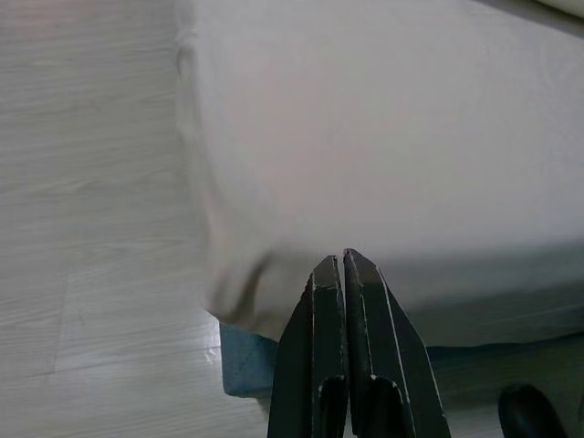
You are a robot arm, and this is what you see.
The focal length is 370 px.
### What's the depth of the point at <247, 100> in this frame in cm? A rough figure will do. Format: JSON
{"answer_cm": 19}

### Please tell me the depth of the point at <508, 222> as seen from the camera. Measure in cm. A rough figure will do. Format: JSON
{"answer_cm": 15}

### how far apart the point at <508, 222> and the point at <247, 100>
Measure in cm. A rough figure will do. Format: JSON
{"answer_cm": 13}

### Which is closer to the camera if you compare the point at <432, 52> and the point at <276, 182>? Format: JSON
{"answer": "point at <276, 182>"}

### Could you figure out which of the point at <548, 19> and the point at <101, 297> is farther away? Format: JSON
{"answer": "point at <101, 297>"}

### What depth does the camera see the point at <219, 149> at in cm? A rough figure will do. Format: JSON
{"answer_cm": 18}

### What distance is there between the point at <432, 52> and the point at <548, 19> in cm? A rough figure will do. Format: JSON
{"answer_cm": 8}

